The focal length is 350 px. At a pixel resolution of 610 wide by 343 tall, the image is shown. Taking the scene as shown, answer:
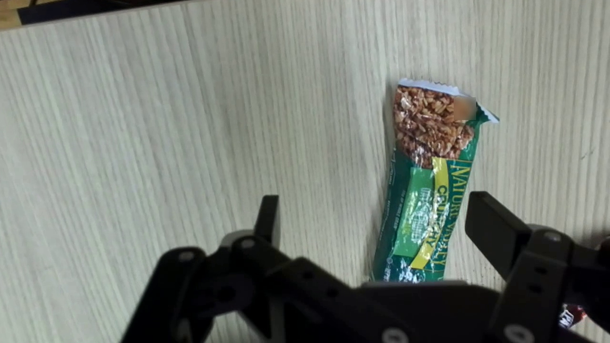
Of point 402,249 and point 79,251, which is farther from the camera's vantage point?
point 79,251

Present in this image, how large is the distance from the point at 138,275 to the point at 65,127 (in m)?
0.101

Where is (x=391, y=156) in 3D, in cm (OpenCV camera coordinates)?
(5.1, -0.6, 21.1)

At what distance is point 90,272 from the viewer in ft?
0.735

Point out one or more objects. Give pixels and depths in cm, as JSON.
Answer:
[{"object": "bar", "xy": [419, 214], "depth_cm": 19.4}]

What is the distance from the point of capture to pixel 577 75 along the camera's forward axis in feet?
0.662

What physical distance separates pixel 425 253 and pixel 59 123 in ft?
0.737

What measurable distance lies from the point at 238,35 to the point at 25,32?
117 mm

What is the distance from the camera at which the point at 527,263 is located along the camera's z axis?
0.093 meters

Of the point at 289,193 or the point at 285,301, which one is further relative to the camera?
the point at 289,193

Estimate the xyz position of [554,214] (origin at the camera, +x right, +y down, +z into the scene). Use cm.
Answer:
(15.7, 3.0, 22.2)

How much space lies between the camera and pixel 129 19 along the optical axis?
0.191 meters

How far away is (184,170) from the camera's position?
210mm

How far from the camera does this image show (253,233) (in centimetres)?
12.0

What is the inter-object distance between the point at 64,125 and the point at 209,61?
0.308 feet

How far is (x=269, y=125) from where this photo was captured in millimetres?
205

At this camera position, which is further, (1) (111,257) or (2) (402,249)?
(1) (111,257)

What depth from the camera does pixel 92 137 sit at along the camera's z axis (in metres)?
0.205
